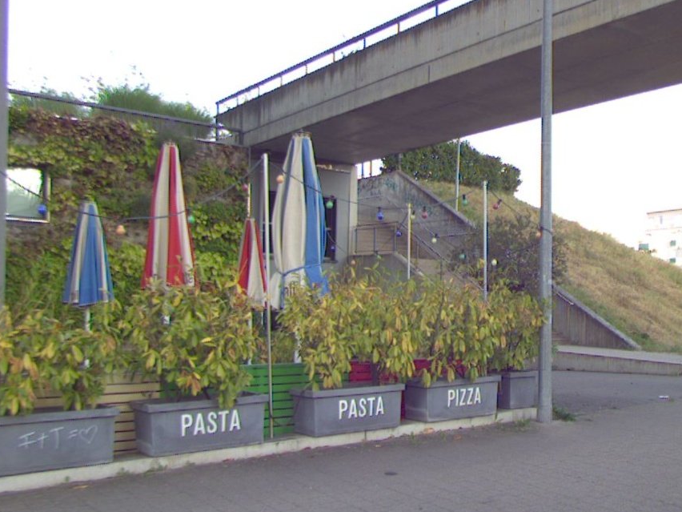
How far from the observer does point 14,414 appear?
19.8 feet

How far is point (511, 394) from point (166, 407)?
158 inches

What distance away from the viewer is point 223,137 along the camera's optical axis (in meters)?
24.0

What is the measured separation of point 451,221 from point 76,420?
65.4ft

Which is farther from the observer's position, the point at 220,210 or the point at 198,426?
the point at 220,210

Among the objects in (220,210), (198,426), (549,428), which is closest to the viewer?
(198,426)

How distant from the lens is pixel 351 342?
761 cm

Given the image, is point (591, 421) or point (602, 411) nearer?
point (591, 421)

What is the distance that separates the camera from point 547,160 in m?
8.76

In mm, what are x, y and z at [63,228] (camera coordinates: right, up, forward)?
(-6337, 574, 19885)

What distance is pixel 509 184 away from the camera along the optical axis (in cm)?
3127

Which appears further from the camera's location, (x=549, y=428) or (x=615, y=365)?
(x=615, y=365)

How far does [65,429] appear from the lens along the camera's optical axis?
20.3 feet

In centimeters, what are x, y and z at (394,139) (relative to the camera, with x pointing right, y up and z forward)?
(148, 298, 2137)

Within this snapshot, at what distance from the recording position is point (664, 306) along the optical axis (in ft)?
76.2

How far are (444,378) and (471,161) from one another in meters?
22.3

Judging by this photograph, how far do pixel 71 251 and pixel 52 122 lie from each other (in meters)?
4.56

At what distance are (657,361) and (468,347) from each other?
25.7 ft

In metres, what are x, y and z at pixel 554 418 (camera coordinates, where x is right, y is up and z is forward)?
(2.38, -1.74, 8.55)

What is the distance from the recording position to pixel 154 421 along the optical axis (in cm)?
659

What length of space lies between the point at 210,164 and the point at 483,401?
14.8 m

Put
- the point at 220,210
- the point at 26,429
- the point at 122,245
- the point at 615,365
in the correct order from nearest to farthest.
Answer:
the point at 26,429, the point at 615,365, the point at 122,245, the point at 220,210

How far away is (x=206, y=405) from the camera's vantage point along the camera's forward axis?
679cm
